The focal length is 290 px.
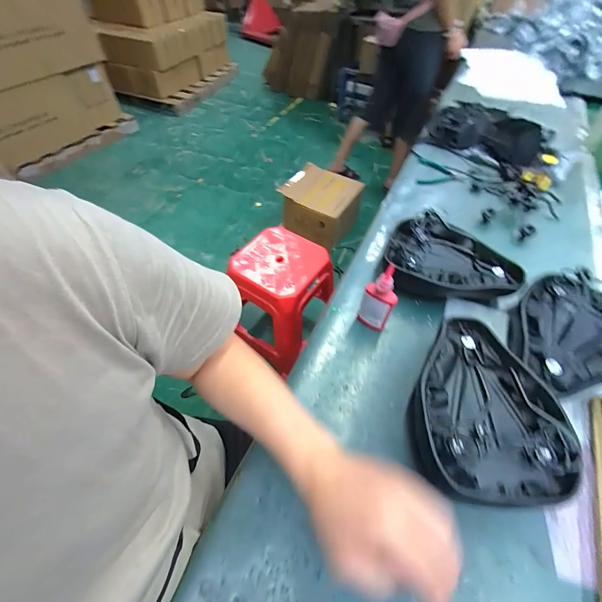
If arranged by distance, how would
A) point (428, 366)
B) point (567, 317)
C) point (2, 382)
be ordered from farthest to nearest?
1. point (567, 317)
2. point (428, 366)
3. point (2, 382)

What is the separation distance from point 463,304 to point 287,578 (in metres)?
0.539

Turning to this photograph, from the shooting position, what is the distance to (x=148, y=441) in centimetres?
25.2

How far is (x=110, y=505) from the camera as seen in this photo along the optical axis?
21.1 cm

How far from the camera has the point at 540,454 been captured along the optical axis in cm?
36.6

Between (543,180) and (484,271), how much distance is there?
1.639ft

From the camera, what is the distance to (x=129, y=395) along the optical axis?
0.711ft

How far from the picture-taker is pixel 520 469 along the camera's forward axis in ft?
1.217

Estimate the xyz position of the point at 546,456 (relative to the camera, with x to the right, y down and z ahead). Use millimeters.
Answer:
(305, 192, 364)

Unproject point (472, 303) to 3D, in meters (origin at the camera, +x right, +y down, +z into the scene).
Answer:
(0.353, 0.005, 0.602)

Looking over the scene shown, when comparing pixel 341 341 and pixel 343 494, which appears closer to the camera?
pixel 343 494

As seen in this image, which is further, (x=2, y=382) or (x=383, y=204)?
(x=383, y=204)

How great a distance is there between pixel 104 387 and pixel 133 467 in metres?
0.082

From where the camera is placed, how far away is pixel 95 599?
231 millimetres

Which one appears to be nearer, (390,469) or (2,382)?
(2,382)

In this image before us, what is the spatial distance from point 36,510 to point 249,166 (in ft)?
8.213

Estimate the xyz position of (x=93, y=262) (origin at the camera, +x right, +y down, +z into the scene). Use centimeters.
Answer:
(-12.9, -2.4, 18.2)

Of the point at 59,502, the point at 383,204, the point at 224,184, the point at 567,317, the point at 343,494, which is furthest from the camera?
the point at 224,184

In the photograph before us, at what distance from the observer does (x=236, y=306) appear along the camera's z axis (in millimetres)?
341

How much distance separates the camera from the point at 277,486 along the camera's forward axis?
397 mm

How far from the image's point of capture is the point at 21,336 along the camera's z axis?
0.154 metres

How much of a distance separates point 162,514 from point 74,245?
0.959 ft

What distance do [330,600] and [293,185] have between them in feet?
6.217
